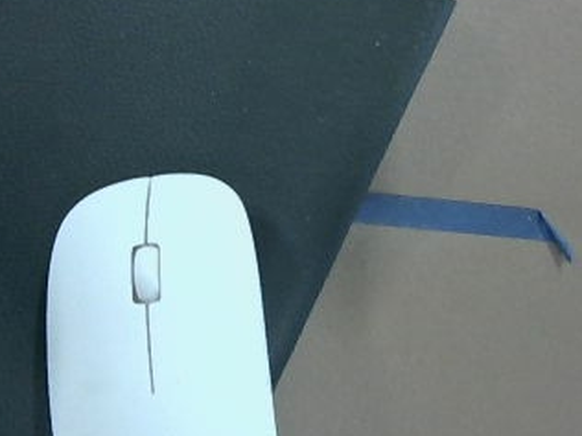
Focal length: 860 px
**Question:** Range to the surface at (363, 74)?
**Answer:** 250 mm or so.

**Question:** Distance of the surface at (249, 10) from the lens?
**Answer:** 252 mm, roughly.

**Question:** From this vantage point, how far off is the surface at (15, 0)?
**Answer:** The camera is 246 mm from the surface at (15, 0).

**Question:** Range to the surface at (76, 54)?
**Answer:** 247 mm or so.

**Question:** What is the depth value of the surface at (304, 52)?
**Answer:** The camera is 251 mm from the surface at (304, 52).

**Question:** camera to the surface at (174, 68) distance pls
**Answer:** Approximately 249 mm.

